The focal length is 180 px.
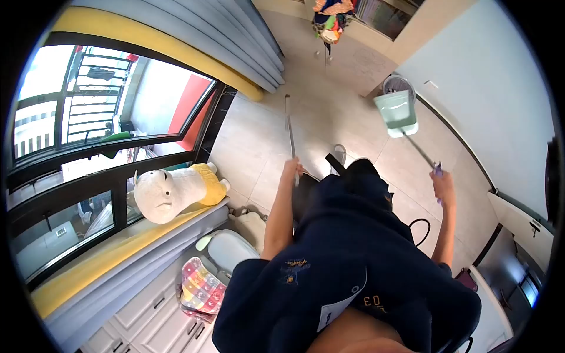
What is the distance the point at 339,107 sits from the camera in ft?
4.065

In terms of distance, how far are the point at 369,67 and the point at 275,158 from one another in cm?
107.0

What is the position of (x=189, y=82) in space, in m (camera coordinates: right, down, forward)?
(-0.974, -1.045, 1.499)

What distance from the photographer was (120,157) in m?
1.695

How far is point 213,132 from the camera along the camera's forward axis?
159.4 centimetres

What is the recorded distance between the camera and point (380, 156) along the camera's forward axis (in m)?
1.264

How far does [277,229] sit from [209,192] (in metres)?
0.981

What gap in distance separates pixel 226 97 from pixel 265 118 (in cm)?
44.3

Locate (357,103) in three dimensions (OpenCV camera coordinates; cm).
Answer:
(55.3, -59.5, 118.1)

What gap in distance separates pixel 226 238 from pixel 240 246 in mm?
120

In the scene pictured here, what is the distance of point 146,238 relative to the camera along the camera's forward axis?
0.819 meters

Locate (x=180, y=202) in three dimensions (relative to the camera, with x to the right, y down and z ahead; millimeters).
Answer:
(-604, 119, 938)

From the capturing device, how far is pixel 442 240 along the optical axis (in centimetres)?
30.4

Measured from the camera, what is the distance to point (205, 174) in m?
1.287

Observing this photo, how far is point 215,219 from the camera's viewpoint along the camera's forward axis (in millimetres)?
1486

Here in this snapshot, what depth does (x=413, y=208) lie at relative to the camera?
4.236ft

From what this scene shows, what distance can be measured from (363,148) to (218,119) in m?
1.307

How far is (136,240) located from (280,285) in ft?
3.393
